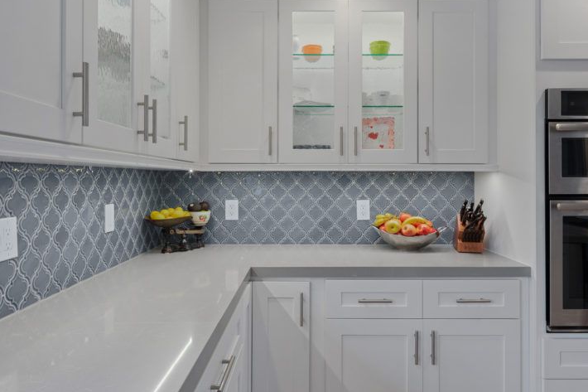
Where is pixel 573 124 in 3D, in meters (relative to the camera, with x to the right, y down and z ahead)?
(1.18, -0.30, 1.99)

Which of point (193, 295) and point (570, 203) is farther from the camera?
point (570, 203)

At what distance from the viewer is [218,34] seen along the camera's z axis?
2519 millimetres

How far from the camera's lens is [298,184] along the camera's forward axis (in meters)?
2.77

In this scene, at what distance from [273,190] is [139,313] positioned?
154cm

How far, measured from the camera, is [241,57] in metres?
2.51

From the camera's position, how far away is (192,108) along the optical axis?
234cm

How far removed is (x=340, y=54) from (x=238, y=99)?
22.3 inches

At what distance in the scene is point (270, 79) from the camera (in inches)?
98.2

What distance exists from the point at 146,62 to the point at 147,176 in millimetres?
979

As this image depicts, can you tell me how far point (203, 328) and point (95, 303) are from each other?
0.45m

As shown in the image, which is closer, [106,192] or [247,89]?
[106,192]

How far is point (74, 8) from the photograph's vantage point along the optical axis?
3.66 feet

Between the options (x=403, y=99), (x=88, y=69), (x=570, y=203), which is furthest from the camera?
(x=403, y=99)

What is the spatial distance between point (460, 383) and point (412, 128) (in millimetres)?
1253

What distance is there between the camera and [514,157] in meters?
2.23

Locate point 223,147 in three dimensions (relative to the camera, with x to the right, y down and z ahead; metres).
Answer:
(-0.36, -0.25, 2.51)

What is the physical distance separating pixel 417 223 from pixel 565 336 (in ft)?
2.81

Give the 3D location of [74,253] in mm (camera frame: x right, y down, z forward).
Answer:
(-759, 200, 1691)

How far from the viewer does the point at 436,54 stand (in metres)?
2.46

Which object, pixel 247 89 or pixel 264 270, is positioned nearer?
pixel 264 270

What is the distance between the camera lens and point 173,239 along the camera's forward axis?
2.55 meters

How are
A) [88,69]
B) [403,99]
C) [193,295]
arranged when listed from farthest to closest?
[403,99], [193,295], [88,69]
